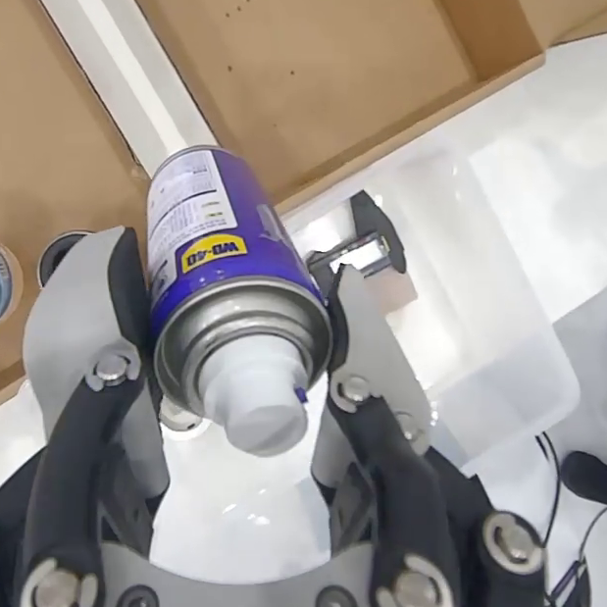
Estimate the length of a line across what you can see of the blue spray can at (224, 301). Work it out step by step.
Physical size ≈ 4.1 cm
Opposite edges: (151, 306), (321, 295)
Apparent size = √((321 − 151)² + (306 − 295)²) = 170 px
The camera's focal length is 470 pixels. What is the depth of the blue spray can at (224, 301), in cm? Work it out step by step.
Depth = focal length × physical size / apparent size = 470 × 4.1 / 170 = 11.3 cm
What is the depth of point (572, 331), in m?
1.17
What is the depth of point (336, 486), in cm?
9.4
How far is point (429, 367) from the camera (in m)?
0.38
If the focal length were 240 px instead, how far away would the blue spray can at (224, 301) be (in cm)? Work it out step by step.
Depth = focal length × physical size / apparent size = 240 × 4.1 / 170 = 5.8 cm
